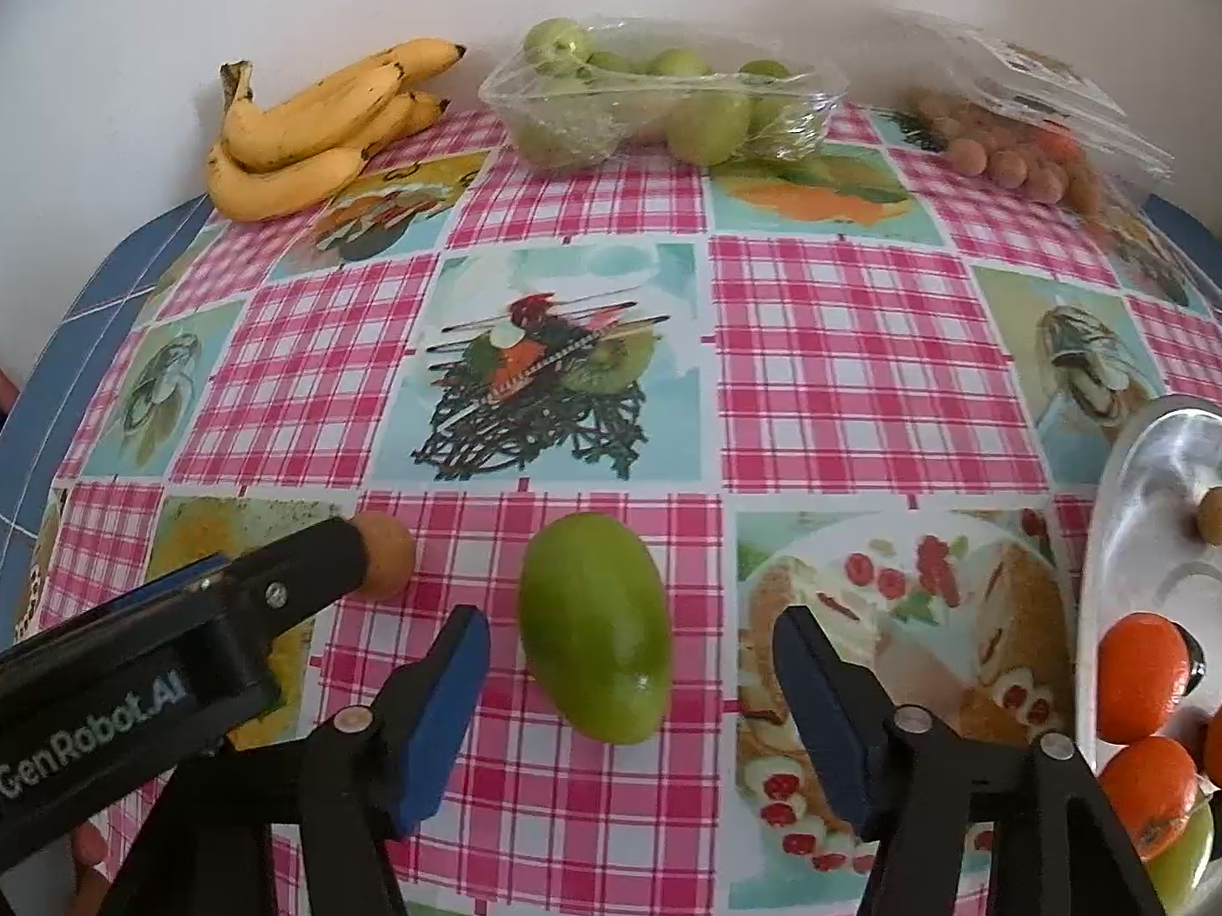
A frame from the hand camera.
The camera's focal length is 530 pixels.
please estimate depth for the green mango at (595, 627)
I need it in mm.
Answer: 110mm.
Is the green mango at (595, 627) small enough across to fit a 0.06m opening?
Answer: Yes.
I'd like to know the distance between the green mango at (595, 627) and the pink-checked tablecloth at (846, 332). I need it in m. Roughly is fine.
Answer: 0.14m.
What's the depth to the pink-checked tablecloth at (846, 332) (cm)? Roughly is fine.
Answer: 18cm.
